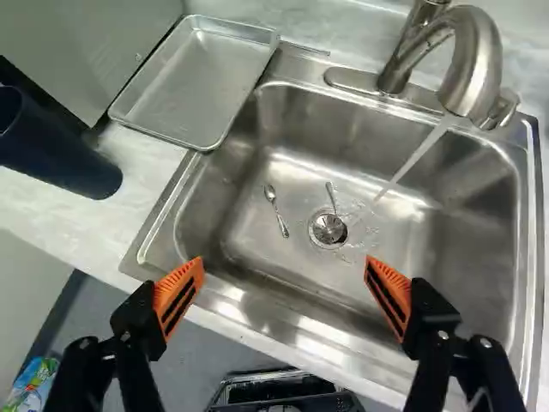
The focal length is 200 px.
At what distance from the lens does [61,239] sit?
0.337m

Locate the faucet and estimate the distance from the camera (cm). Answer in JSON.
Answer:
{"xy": [472, 60], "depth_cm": 17.9}

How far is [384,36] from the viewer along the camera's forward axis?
397 mm

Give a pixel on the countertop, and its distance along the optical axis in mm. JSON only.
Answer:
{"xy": [146, 163], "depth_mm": 375}

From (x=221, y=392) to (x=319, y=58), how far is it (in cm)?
122.8

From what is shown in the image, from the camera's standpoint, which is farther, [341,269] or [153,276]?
[341,269]

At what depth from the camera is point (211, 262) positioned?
0.416 meters

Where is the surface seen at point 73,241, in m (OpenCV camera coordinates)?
(-0.351, 0.045, 0.335)

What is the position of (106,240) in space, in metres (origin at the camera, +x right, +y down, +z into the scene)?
(-0.291, 0.043, 0.335)

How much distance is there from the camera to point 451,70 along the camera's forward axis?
19.3 centimetres

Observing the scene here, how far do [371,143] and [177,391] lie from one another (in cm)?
139.6

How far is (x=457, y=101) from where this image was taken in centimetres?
18.8

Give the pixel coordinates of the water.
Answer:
(418, 159)

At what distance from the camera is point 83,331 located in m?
1.075

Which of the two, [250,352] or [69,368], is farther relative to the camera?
[250,352]

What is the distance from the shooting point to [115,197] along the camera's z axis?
0.356 m

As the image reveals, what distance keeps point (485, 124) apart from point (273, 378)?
119.1cm

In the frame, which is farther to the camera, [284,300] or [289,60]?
[289,60]

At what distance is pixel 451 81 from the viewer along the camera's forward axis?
191mm

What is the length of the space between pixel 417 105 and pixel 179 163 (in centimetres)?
47.1
